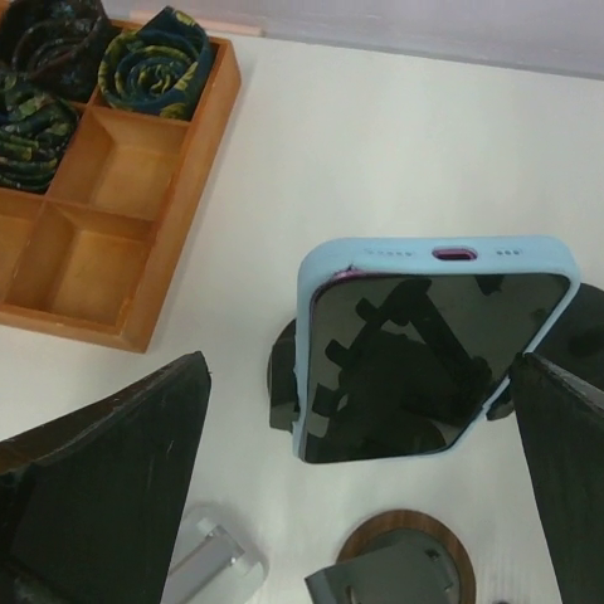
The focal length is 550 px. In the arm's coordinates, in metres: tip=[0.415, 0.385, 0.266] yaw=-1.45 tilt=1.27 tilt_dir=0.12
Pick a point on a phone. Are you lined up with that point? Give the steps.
Phone: at (423, 311)
Spot straight below the gripper: (358, 384)
Error right in the image ≈ 0.018 m
Error up in the image ≈ 0.012 m
Image right, in the arm's axes = (cos(yaw), sin(yaw)) = (cos(-1.45), sin(-1.45)) = (0.121, -0.993)
Image up, in the arm's axes = (-sin(yaw), cos(yaw)) = (0.993, 0.121)
Move = error right × image right + error up × image up = 0.018 × (0.121, -0.993) + 0.012 × (0.993, 0.121) = (0.014, -0.016) m
Target = tip + move = (0.415, 0.385) + (0.014, -0.016) = (0.429, 0.369) m
Length of the move = √(0.014² + (-0.016)²) = 0.021 m
Lined up (within 0.02 m)? 0.021 ≥ 0.02, so no
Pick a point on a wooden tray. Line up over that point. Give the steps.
Wooden tray: at (53, 263)
Spot straight below the gripper: (358, 384)
Error right in the image ≈ -0.235 m
Error up in the image ≈ 0.142 m
Image right, in the arm's axes = (cos(yaw), sin(yaw)) = (cos(-1.45), sin(-1.45)) = (0.121, -0.993)
Image up, in the arm's axes = (-sin(yaw), cos(yaw)) = (0.993, 0.121)
Move = error right × image right + error up × image up = -0.235 × (0.121, -0.993) + 0.142 × (0.993, 0.121) = (0.113, 0.251) m
Target = tip + move = (0.415, 0.385) + (0.113, 0.251) = (0.528, 0.636) m
Length of the move = √(0.113² + 0.251²) = 0.275 m
Lined up to begin with (within 0.02 m)? 0.275 ≥ 0.02, so no
